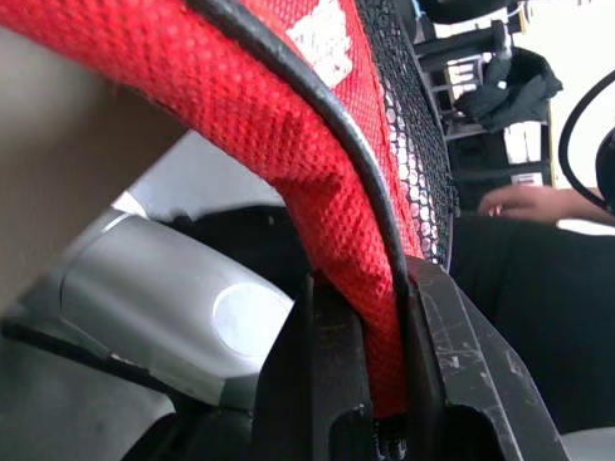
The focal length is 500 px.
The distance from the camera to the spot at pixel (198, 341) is 30.7 centimeters.
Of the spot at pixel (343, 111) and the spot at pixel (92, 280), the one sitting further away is the spot at pixel (92, 280).
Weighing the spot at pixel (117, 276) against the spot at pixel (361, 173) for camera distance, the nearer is the spot at pixel (361, 173).
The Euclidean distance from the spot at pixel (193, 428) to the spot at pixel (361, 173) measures 27.6 centimeters.
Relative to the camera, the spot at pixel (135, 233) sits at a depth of 33.5 centimeters.
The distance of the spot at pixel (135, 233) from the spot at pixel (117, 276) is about 3.3 centimeters.
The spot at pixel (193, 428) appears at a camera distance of 29.9 centimeters.
